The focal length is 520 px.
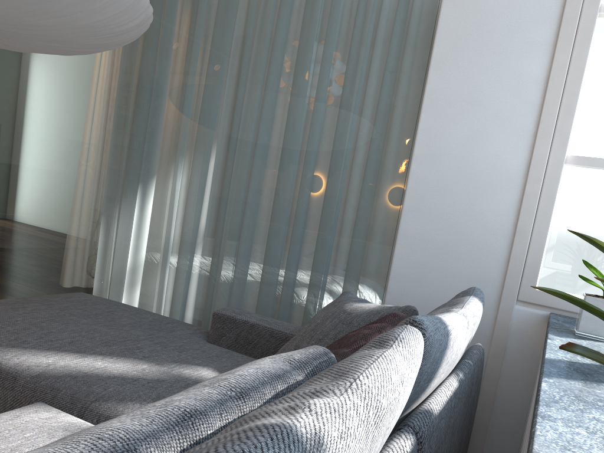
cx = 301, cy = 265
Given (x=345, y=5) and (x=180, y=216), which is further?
(x=180, y=216)

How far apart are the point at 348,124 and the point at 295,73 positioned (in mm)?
366

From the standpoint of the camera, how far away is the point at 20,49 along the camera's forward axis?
2009 millimetres

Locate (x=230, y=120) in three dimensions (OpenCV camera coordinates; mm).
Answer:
(-344, -703, 2527)

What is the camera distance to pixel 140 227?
281 cm

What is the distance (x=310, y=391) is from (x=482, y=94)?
1.75 metres

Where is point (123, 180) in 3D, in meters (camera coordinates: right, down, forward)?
(-0.97, -0.47, 2.85)

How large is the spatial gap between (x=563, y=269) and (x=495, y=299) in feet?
89.9

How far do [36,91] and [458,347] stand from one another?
9.85 ft

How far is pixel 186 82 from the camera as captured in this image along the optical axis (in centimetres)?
264

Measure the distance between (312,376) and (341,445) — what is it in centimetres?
29

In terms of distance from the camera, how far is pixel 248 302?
8.26ft

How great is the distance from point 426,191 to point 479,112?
1.17 feet

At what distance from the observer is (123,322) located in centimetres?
217

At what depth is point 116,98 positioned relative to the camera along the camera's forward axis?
285 cm

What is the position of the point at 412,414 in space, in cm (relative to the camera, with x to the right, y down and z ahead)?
(23, 31, 110)

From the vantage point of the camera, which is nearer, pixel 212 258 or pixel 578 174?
pixel 212 258

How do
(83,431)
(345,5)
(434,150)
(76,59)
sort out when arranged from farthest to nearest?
(76,59) > (345,5) > (434,150) > (83,431)

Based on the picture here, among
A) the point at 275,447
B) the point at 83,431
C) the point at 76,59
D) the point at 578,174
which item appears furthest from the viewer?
the point at 578,174

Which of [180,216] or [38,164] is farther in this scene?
[38,164]

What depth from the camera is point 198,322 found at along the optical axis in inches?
105

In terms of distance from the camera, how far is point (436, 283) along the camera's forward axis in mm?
2116

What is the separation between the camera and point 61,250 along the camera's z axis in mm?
3082
